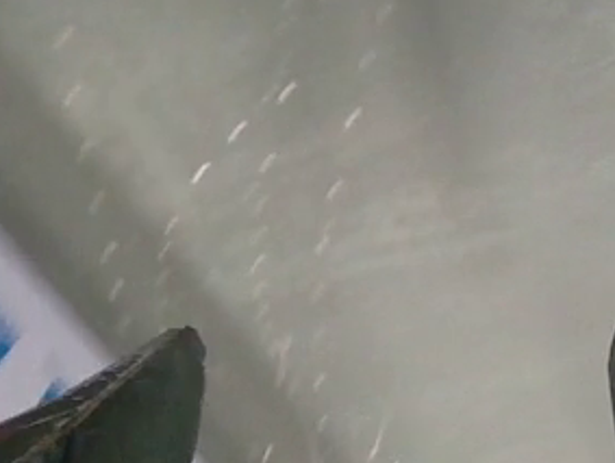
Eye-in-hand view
distance the spot at (x=211, y=272) and the spot at (x=292, y=196)
Answer in centimeters. 3.4
what is distance of the spot at (x=364, y=270) to the camera
Answer in centimeters. 23.9
What's the z-distance of the spot at (x=483, y=246) from the camera? Answer in centimeters. 23.1
Depth reading at the spot at (x=211, y=272)? Answer in centimeters. 24.7
